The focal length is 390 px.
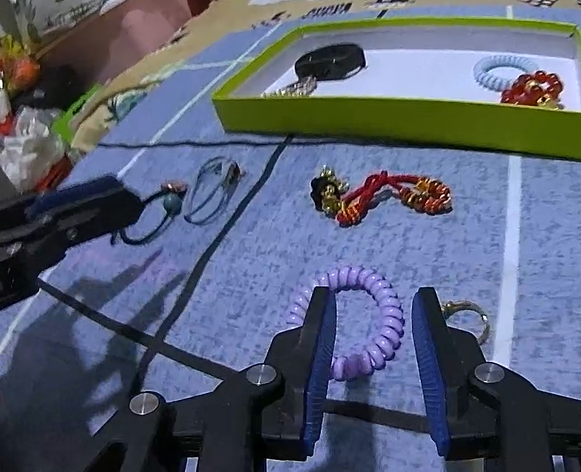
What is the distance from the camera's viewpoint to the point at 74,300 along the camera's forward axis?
236 mm

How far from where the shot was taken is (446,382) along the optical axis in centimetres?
7.4

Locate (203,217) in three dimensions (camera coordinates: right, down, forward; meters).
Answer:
(-0.056, -0.011, 0.247)

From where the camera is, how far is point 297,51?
375 millimetres

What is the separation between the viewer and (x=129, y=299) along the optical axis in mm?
217

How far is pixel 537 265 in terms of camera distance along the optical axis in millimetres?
148

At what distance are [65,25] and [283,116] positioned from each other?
1098mm

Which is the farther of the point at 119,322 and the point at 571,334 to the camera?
the point at 119,322

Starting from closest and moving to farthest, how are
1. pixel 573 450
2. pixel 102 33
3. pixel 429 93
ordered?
pixel 573 450 → pixel 429 93 → pixel 102 33

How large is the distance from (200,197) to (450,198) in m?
0.163

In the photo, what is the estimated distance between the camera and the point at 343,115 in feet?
0.788

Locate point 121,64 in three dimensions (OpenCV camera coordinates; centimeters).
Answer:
(-55.7, -51.3, 106.3)

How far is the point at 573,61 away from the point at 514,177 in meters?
0.168

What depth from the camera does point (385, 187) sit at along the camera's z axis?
0.696 ft

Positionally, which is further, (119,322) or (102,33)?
(102,33)

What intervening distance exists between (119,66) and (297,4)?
620 millimetres

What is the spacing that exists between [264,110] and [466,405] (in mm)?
247

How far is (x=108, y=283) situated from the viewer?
234mm

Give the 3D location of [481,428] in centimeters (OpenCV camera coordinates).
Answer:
(3.5, 3.9, 6.3)

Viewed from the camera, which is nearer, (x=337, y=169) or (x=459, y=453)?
(x=459, y=453)

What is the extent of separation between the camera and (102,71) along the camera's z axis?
1091mm

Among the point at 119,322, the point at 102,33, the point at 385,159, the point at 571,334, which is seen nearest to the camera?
the point at 571,334

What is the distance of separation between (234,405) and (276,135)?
0.237 meters
